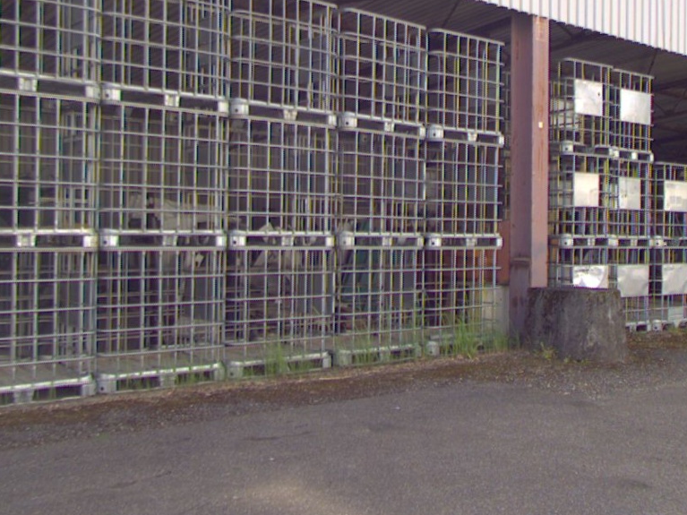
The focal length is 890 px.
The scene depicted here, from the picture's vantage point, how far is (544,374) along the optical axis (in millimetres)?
8678

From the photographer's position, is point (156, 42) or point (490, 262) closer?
point (156, 42)

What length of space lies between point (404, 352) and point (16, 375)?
3.80 m

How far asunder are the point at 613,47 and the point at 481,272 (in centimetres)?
912

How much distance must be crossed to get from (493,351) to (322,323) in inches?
78.4

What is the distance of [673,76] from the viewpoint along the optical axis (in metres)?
21.9

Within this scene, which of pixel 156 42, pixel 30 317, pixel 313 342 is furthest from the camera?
pixel 313 342

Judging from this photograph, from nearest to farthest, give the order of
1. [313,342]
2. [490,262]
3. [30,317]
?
[30,317] < [313,342] < [490,262]

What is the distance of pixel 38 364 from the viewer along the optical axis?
7488 millimetres

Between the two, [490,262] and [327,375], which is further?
[490,262]

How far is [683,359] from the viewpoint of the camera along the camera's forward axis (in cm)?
980

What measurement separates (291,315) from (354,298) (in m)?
1.02

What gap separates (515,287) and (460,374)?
2.47m

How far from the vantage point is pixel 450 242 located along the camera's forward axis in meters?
11.0

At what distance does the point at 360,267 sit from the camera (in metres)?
8.91

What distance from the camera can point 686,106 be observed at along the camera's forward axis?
25778 millimetres

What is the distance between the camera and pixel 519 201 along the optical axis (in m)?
10.9

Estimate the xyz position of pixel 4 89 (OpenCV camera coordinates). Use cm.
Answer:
(-251, -120, 658)

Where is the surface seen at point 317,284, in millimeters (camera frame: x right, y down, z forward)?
(-261, 254, 8974)

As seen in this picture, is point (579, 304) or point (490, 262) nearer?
point (579, 304)

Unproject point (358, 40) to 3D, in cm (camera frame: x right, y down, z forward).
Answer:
(16, -206, 872)

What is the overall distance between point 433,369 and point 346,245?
2.45 metres

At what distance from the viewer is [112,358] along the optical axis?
7905mm
